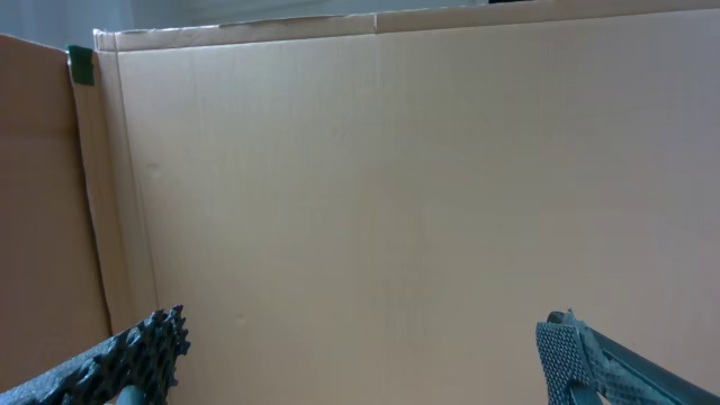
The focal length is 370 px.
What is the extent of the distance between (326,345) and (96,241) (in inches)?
18.59

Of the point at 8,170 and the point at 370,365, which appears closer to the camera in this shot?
the point at 8,170

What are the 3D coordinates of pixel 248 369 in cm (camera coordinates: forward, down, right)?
(75.0, 34.2, -23.4)

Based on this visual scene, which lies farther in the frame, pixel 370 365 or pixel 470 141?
pixel 370 365

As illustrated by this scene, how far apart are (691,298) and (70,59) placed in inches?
44.77

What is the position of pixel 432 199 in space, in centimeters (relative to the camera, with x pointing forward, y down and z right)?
(64.4, -0.7, 12.5)

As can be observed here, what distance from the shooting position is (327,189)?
2.185 feet

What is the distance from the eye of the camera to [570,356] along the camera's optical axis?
0.082m

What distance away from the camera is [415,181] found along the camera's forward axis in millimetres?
643

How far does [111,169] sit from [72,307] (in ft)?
0.845

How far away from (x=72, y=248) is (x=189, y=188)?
0.212m

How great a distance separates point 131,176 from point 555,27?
2.631 feet

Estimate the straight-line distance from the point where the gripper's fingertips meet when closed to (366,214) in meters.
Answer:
0.569

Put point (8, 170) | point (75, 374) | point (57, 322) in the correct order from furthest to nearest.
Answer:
point (57, 322) → point (8, 170) → point (75, 374)

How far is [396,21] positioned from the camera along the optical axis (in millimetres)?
609

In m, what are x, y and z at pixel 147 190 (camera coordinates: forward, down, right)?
(0.713, -0.026, -0.419)

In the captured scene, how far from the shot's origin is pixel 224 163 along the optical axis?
68.5cm

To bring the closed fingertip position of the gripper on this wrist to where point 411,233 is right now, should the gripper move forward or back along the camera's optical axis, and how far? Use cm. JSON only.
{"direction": "forward", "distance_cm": 56.2}

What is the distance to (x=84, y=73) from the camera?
64.8 cm

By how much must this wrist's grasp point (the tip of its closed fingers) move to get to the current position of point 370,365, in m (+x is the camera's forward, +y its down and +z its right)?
(0.614, 0.281, 0.019)

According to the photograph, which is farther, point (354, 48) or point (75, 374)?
point (354, 48)

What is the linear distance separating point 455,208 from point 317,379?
436 millimetres

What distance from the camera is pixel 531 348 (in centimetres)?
66.1

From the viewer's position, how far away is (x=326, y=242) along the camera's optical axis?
68.2 centimetres

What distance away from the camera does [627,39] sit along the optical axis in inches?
22.46

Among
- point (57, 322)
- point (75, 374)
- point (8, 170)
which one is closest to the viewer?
point (75, 374)

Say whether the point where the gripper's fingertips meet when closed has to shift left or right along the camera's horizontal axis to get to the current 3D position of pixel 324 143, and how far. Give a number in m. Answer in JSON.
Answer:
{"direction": "left", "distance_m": 0.065}
